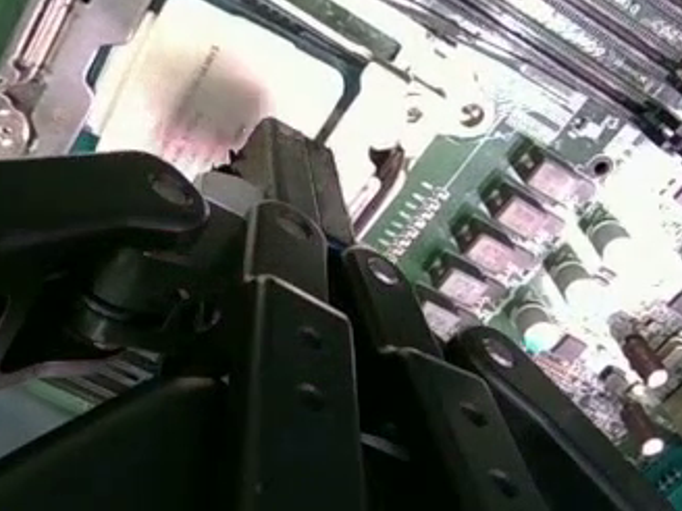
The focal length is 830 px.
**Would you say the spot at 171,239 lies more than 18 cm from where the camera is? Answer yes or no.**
No.

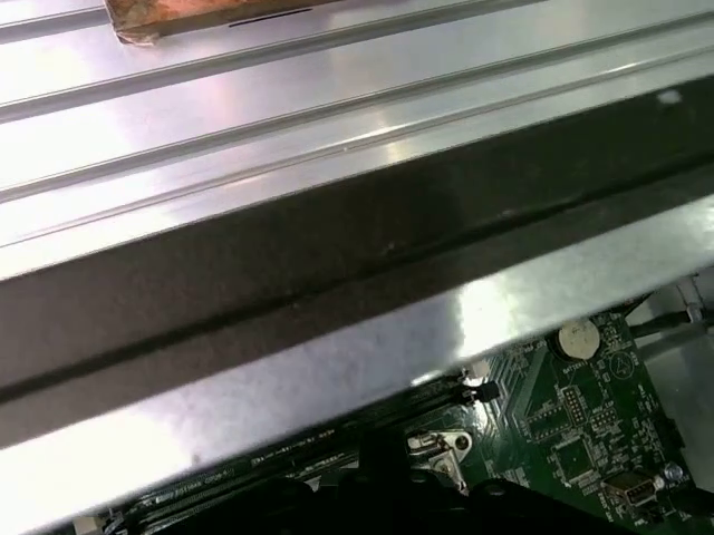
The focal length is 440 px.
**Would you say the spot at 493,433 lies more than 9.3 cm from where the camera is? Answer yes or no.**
Yes.

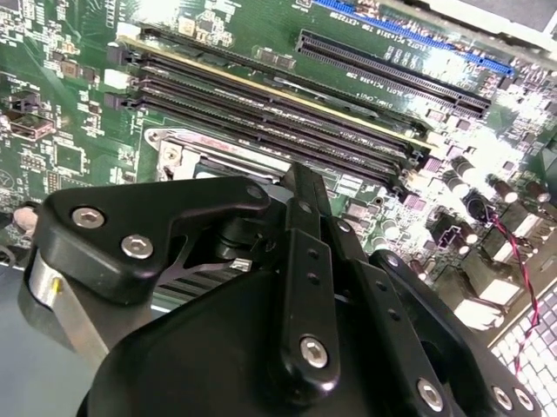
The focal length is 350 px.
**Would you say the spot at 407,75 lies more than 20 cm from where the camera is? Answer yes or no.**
No.

